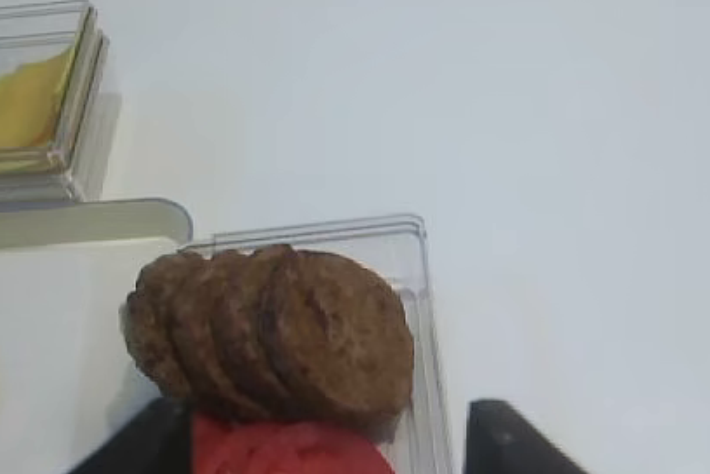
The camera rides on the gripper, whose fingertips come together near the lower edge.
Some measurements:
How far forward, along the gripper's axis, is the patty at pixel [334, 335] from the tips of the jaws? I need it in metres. About 0.270 metres, forward only.
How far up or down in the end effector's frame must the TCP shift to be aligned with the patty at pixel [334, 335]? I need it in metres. Move the gripper 0.105 metres down.
